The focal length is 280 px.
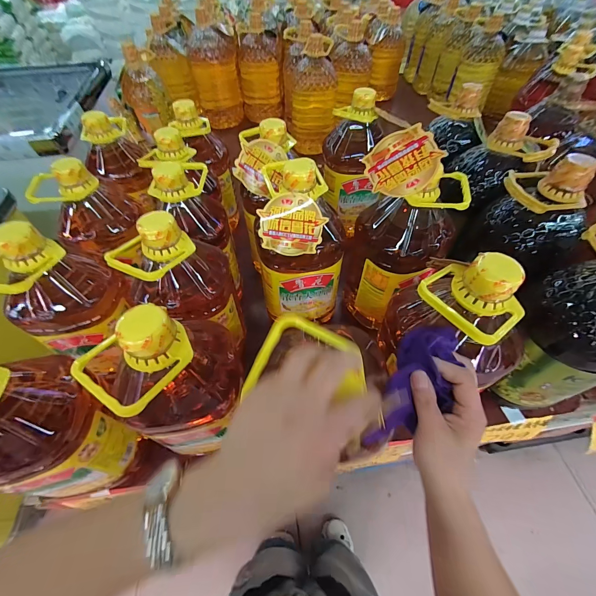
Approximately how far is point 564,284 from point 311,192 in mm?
363

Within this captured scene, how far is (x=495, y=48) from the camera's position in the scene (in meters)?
1.099

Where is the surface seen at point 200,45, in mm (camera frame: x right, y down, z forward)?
(-353, -913, 1027)

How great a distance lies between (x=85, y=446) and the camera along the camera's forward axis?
34.2cm

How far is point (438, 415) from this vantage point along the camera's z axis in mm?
248

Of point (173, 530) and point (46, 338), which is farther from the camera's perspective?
point (46, 338)

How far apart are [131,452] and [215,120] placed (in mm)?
1287

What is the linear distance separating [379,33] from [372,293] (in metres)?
1.461

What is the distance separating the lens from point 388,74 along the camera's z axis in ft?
4.575

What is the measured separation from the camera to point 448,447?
9.49 inches

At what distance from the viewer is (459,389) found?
0.800ft

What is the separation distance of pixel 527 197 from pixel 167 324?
0.506m

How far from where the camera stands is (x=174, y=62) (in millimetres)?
1132

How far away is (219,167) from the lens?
69.5 centimetres

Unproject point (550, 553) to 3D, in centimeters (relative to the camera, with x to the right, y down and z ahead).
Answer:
(115.2, 116.7, 129.4)

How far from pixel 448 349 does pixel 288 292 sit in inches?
12.02

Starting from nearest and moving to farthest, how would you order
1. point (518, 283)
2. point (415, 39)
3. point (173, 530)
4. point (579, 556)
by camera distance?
point (173, 530) → point (518, 283) → point (579, 556) → point (415, 39)

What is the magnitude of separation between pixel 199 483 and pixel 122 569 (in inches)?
3.65

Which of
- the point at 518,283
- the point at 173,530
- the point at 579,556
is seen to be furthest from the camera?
the point at 579,556

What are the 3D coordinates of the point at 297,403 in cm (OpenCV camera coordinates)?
(0.0, 7.0, 18.9)

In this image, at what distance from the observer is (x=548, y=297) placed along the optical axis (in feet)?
1.270

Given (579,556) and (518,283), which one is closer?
(518,283)

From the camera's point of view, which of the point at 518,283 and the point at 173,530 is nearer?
the point at 173,530
